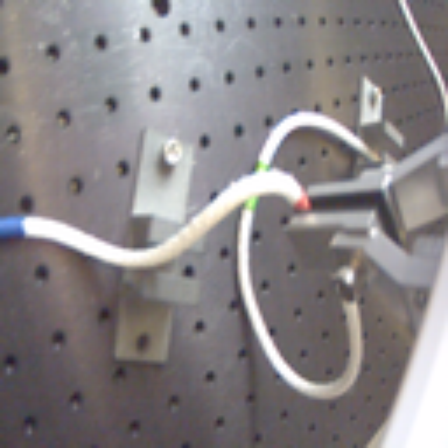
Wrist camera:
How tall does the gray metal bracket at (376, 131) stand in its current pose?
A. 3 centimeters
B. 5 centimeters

A

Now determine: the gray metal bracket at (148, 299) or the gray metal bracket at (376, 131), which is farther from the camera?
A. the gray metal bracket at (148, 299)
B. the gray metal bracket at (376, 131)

B

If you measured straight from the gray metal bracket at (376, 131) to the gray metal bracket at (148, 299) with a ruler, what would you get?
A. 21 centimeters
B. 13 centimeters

A

